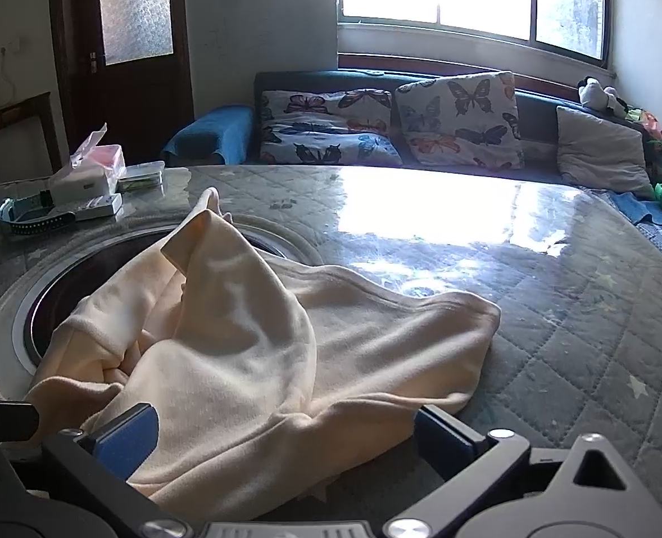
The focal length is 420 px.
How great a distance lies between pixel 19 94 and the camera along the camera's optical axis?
1.926m

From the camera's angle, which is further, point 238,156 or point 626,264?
point 238,156

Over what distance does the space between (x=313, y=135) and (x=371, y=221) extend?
1.420 m

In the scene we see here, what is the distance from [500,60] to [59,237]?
2.834 m

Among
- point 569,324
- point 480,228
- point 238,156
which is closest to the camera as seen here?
point 569,324

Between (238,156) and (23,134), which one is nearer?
(238,156)

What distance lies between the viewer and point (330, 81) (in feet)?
6.252

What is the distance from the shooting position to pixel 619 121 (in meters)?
1.887

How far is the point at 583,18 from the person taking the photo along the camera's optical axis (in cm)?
229.9

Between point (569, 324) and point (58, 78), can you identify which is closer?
point (569, 324)

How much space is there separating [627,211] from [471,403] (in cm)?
183.8

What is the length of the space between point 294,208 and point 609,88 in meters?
2.498

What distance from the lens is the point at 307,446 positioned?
164 mm

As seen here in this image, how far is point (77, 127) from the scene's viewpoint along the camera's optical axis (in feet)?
7.153

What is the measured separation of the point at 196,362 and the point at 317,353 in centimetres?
7.6

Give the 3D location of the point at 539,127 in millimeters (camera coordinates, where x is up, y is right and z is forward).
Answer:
(758, 1111, 1927)

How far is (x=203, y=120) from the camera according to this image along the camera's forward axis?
1.622 m

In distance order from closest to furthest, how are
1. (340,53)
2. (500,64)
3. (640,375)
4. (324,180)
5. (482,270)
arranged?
(640,375)
(482,270)
(324,180)
(340,53)
(500,64)

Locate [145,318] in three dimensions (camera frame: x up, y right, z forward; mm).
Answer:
(-31, -120, 252)

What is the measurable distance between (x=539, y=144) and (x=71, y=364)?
2.268 m

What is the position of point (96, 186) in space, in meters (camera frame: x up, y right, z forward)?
(0.114, -0.303, 0.479)

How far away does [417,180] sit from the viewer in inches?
23.18

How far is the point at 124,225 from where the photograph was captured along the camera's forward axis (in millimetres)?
450
